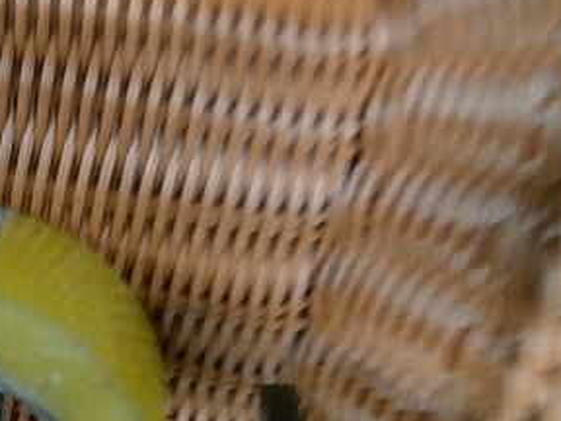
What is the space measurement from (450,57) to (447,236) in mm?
38

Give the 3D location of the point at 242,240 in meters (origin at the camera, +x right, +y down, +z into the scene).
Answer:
(-0.010, 0.007, 0.193)

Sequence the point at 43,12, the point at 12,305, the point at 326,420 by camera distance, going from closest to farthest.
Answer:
the point at 12,305 < the point at 43,12 < the point at 326,420

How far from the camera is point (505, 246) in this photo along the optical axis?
0.15 metres

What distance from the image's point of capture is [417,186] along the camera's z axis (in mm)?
173

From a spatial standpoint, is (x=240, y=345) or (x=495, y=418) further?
(x=240, y=345)

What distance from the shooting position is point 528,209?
0.479ft

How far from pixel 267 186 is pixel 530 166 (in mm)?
66

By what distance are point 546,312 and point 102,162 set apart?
10.3 cm

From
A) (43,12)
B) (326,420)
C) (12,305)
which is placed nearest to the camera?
(12,305)

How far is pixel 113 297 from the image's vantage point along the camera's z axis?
0.18 metres

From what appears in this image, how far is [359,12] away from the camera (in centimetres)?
17.9

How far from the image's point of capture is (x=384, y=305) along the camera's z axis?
178 millimetres

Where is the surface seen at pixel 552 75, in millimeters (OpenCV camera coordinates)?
(49, -25, 143)

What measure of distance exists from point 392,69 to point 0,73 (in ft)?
0.30

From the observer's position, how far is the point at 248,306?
0.20m

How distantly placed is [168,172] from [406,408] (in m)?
0.08

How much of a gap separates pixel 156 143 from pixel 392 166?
5.6 cm

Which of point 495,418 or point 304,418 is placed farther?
point 304,418

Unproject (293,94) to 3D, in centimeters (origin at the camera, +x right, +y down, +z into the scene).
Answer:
(0.3, -2.8, 18.4)

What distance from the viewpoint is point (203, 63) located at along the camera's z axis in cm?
17.8

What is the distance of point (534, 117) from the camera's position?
5.77 inches

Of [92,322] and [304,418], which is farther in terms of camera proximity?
[304,418]
